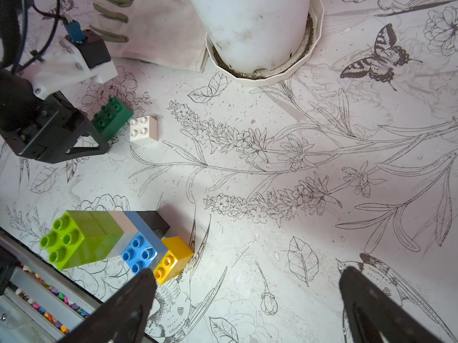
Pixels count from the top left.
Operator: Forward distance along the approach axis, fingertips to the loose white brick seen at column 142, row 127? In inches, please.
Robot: Close to 8.3 in.
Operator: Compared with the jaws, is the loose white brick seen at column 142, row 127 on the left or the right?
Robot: It's left for the loose white brick seen at column 142, row 127.
